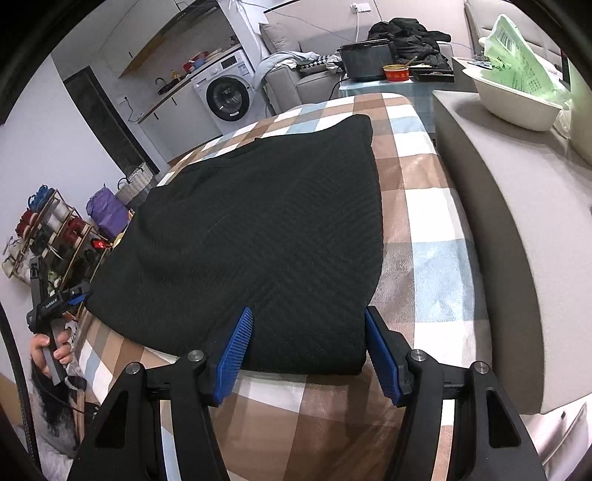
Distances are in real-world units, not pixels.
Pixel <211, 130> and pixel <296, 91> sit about 1.28 metres from each other.
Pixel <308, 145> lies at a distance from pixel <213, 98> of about 2.24 metres.
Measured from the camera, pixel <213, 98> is 1.75 metres away.
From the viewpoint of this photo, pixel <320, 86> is 1.35 metres away.
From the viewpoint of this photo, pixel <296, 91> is 1.45 metres away.
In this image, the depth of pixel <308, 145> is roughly 0.29 metres.
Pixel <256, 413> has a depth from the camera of 0.13 metres.
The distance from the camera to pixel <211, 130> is 2.20 metres.
